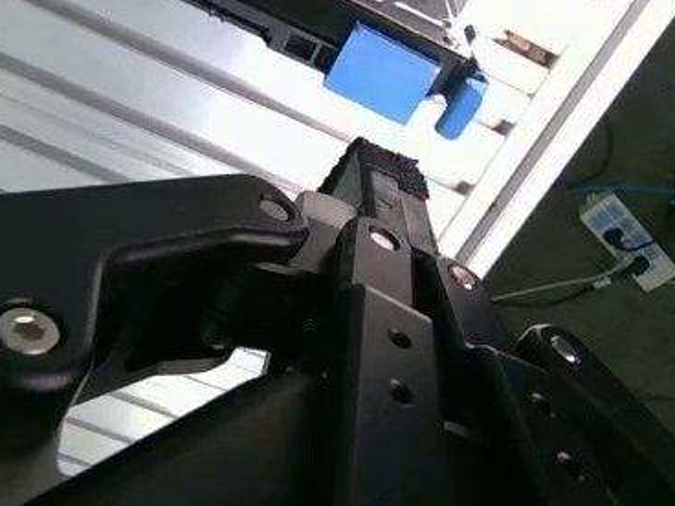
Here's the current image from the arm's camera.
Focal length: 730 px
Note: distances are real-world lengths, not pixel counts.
Between the spot at pixel (391, 156) and the spot at pixel (391, 241), what's the distance? No need to be exact. Use a full sentence.
Answer: The distance separating the spot at pixel (391, 156) and the spot at pixel (391, 241) is roughly 48mm.
Is the spot at pixel (391, 156) further away from the camera than the spot at pixel (391, 241)?
Answer: yep
Could you estimate how far the spot at pixel (74, 175) is from the camera? No need to be exact. Use a full sentence.
Answer: From the viewpoint of this photo, the spot at pixel (74, 175) is 396mm away.
For the spot at pixel (298, 184) and the spot at pixel (554, 0), which is farther from the camera? Use a full sentence.
Answer: Measured from the camera, the farther of the spot at pixel (298, 184) and the spot at pixel (554, 0) is the spot at pixel (298, 184).
